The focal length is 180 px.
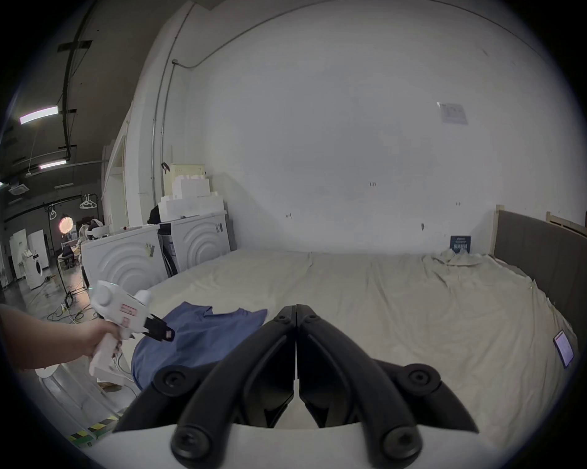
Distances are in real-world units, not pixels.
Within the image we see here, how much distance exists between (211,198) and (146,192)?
92.9 cm

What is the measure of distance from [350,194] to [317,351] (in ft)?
3.844

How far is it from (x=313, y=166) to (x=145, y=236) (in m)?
1.244

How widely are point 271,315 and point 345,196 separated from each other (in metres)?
0.910

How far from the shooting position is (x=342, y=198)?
1161 mm

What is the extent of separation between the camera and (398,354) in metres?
0.319

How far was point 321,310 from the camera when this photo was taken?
21.92 inches

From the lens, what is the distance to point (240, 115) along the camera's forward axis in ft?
4.520

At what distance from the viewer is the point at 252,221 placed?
61.13 inches

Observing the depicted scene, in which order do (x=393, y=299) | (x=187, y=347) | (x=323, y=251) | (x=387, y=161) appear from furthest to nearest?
(x=323, y=251) → (x=387, y=161) → (x=393, y=299) → (x=187, y=347)

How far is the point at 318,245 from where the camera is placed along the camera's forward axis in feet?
4.293

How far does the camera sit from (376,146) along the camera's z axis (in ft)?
3.208

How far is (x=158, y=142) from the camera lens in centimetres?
150.0

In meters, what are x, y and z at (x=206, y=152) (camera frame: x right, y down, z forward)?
(-0.976, -0.920, 1.675)

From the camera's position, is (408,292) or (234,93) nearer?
(408,292)

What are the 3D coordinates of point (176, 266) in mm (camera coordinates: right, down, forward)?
(-863, 234, 1097)

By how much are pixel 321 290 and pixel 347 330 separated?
0.849ft

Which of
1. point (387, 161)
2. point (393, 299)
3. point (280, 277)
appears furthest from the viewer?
point (387, 161)

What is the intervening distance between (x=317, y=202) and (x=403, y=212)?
0.601 m

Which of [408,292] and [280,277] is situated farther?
[280,277]

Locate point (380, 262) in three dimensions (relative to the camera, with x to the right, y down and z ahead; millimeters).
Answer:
(488, 156, 903)

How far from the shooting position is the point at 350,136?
1.034 metres

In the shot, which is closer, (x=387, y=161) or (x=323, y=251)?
(x=387, y=161)
